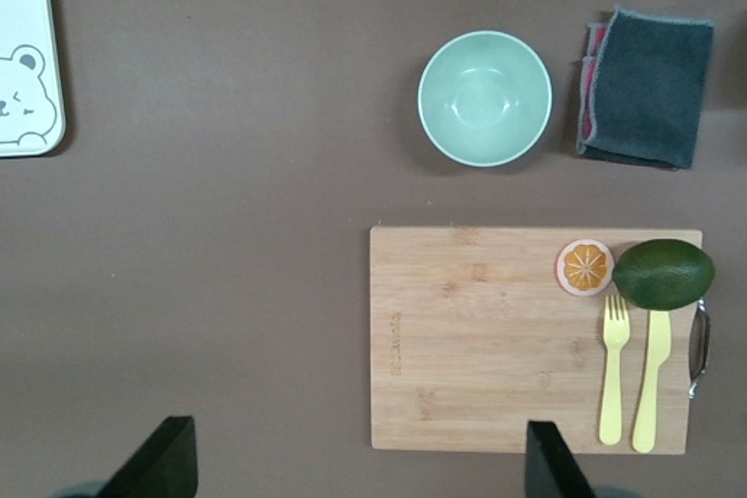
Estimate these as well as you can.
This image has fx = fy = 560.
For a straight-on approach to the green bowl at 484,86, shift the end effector 9 cm to the right and 15 cm up.
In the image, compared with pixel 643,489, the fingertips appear higher.
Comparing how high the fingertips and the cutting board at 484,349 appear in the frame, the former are lower.
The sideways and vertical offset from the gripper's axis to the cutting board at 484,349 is 10 cm to the right and 11 cm down.
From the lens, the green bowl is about 54 cm away.
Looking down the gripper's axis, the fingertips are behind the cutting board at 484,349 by 40 cm.
